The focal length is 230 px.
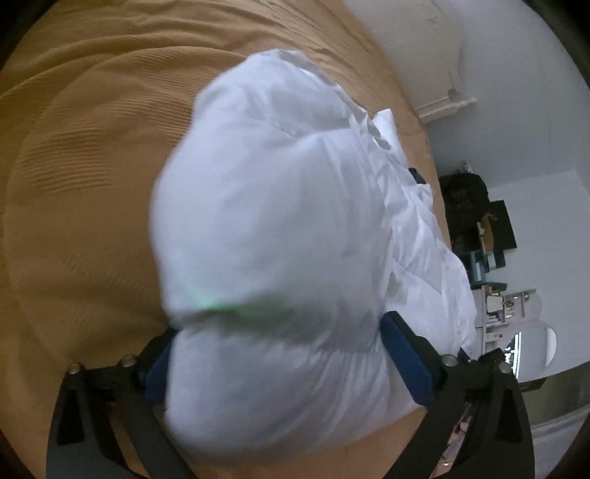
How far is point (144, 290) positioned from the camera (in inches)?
4.29

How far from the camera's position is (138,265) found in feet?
0.358

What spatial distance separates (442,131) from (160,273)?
76.81 inches

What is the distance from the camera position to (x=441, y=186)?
1373mm

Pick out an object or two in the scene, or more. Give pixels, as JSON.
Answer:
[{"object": "tan bed", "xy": [85, 155]}, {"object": "thick white duvet", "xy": [280, 221]}]

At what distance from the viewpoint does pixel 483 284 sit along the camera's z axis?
114.5 cm

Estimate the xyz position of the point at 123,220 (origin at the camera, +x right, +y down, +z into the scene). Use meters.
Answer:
(-0.097, -0.016, 0.106)

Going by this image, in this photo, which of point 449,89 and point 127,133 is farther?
point 449,89

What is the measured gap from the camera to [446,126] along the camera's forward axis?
1.253 m

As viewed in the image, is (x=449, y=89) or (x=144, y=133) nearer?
(x=144, y=133)

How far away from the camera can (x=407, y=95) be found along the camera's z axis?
44.69 inches

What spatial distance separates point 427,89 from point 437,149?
561 mm

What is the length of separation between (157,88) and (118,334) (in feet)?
0.572

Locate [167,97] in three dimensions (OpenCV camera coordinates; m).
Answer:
(-0.095, -0.117, 0.129)

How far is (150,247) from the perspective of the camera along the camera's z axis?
0.116 m

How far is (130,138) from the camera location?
0.110 metres

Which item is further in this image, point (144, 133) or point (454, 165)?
point (454, 165)

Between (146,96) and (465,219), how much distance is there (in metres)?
1.746
